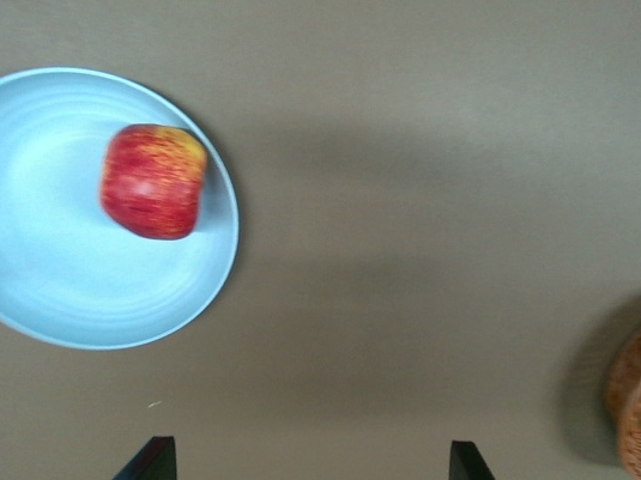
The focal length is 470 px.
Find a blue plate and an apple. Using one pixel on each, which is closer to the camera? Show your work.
Blue plate: at (26, 274), depth ~ 34.3 cm
Apple: at (153, 180), depth ~ 27.7 cm
Compare the depths: 27.7 < 34.3
Closer: apple
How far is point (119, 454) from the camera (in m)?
0.423
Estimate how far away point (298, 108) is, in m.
0.354
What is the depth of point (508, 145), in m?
0.404
